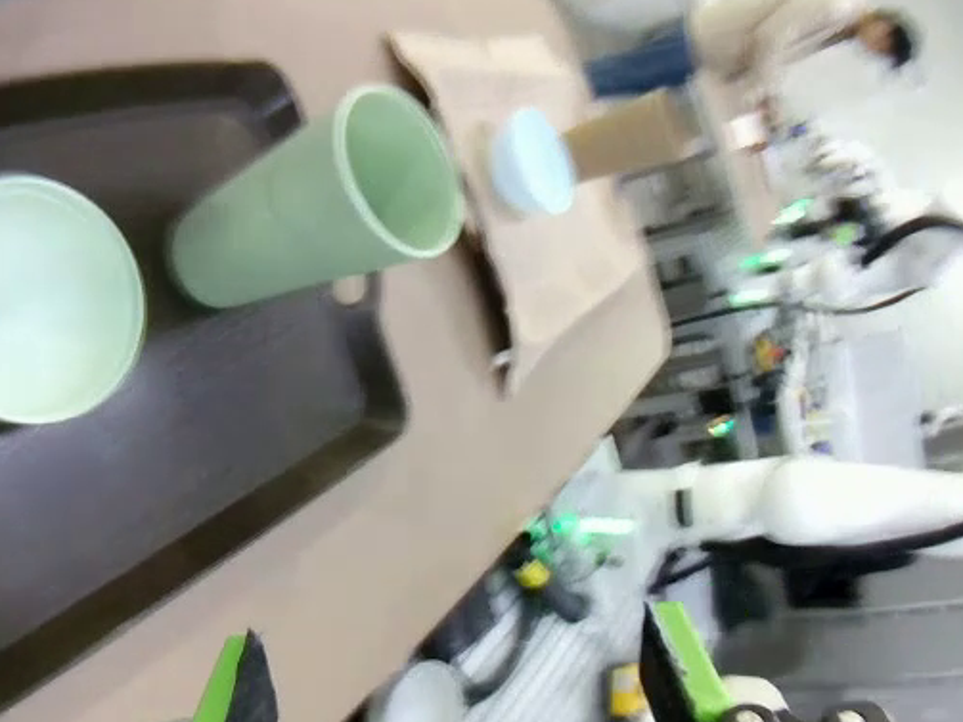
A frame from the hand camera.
**Quick one: the light blue bowl located at (533, 171) or the pale green tumbler located at (355, 198), which is farther out from the camera?**
the light blue bowl

**How far from the camera would you say the green bowl located at (22, 290) is, in cm? Round it.**
32cm

**What's the minimum gripper opening that fits around the pale green tumbler located at (355, 198), in cm? Round it.**
7cm

